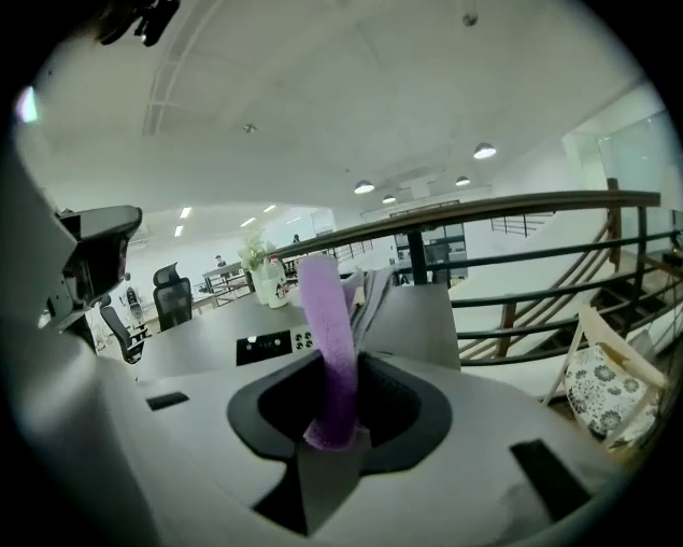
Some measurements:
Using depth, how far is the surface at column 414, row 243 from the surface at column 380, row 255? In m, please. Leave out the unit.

7.58

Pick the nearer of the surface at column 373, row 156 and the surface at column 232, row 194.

surface at column 232, row 194

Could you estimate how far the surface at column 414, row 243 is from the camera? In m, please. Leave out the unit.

0.65

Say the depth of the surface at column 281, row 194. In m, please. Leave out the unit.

3.54

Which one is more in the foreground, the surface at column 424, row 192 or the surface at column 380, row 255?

surface at column 424, row 192

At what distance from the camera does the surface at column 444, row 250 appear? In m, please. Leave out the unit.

6.68

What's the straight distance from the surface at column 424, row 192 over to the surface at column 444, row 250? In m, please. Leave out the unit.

2.99

